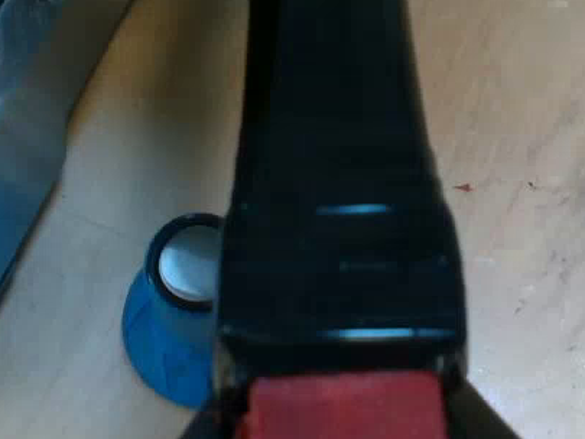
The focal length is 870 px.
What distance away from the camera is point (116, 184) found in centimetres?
27.8

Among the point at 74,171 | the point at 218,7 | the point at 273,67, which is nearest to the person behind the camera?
the point at 273,67

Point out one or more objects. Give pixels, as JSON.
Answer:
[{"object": "blue tamper", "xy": [166, 328]}]

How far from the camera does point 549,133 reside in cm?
29.1

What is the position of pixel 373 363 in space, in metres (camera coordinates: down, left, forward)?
(0.014, -0.008, 0.087)

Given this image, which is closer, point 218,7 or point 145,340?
point 145,340

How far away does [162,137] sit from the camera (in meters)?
0.284

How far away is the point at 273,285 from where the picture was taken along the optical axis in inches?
3.53

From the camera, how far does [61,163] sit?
10.34 inches

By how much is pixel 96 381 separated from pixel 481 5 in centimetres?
18.0

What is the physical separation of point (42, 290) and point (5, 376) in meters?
0.027

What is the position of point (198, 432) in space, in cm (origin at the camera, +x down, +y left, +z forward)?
(2.4, 1.1, 9.8)

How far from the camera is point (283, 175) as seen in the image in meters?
0.098

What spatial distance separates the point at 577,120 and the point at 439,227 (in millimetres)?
216

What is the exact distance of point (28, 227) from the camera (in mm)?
255

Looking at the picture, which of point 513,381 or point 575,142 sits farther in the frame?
point 575,142

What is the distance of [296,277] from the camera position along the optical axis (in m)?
0.090

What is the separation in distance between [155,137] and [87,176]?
2.5 cm
